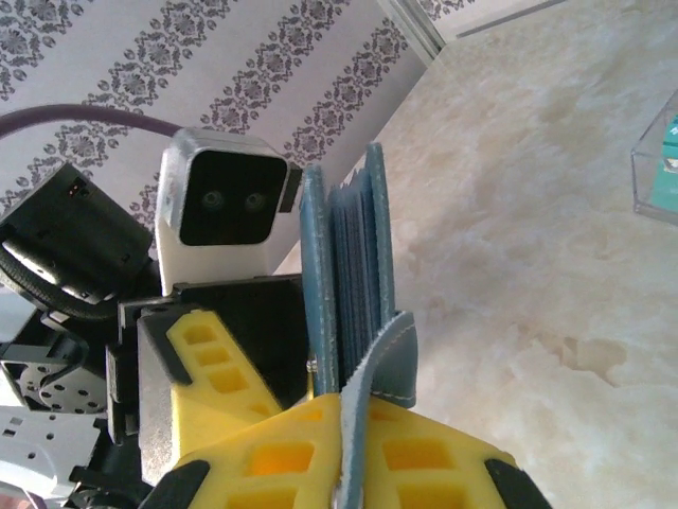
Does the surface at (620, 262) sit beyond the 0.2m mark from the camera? Yes
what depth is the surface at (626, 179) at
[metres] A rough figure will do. 0.32
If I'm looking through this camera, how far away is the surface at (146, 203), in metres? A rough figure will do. 0.66
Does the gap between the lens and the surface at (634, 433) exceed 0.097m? Yes
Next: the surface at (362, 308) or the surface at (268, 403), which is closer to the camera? surface at (362, 308)
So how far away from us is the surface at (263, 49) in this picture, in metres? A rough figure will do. 0.69
